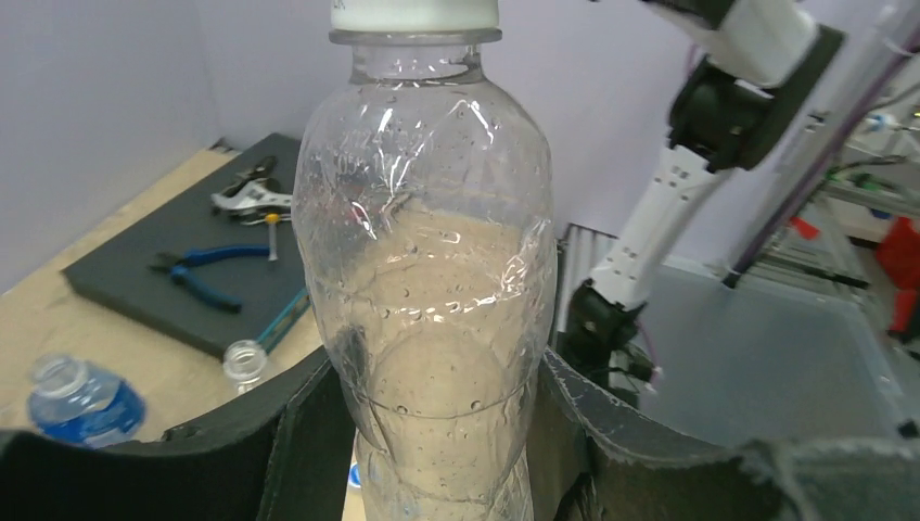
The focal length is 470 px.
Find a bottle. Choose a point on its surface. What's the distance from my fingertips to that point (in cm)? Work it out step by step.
Where the fingertips would meet: pixel (442, 340), depth ≈ 14.8 cm
Bottle: pixel (87, 409), depth ≈ 37.5 cm
Ahead = object depth - fingertip depth = 37.5 - 14.8 = 22.7 cm
Right of the fingertips ≈ -29.9 cm
Down from the fingertips ≈ 9.5 cm
Distance = sqrt(ahead^2 + right^2 + down^2) = sqrt(22.7^2 + (-29.9)^2 + 9.5^2) = 38.7 cm
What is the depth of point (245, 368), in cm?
39.2
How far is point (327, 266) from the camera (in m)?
0.088
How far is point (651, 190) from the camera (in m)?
0.511
